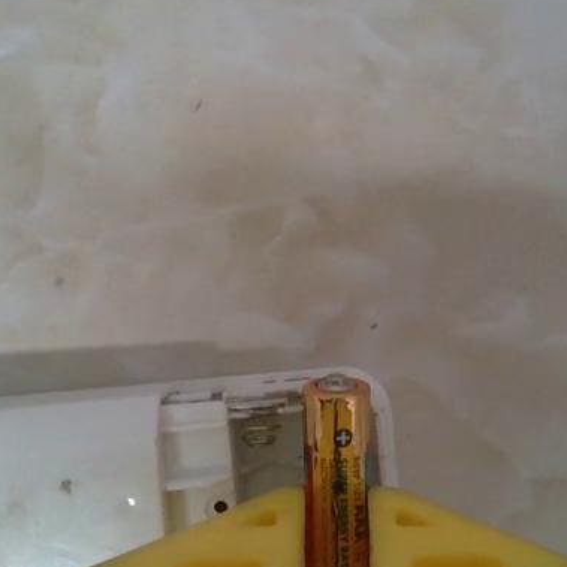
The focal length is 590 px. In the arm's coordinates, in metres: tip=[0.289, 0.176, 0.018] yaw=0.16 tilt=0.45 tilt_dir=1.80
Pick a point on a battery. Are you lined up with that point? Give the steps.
Battery: pixel (337, 401)
Where the gripper would land: (336, 518)
Gap right in the image ~ 0.000 m
Gap up in the image ~ 0.020 m
Image right, in the arm's axes = (cos(yaw), sin(yaw)) = (cos(0.16), sin(0.16)) = (0.987, 0.159)
Image up, in the arm's axes = (-sin(yaw), cos(yaw)) = (-0.159, 0.987)
Move = gap right * image right + gap up * image up = 0.000 * (0.987, 0.159) + 0.020 * (-0.159, 0.987) = (-0.003, 0.020) m
Goal = tip + move = (0.289, 0.176) + (-0.003, 0.020) = (0.286, 0.196) m
Length of the move = sqrt((-0.003)**2 + 0.020**2) = 0.02022 m
Lined up (within 0.02 m)? 0.02022 >= 0.02, so no
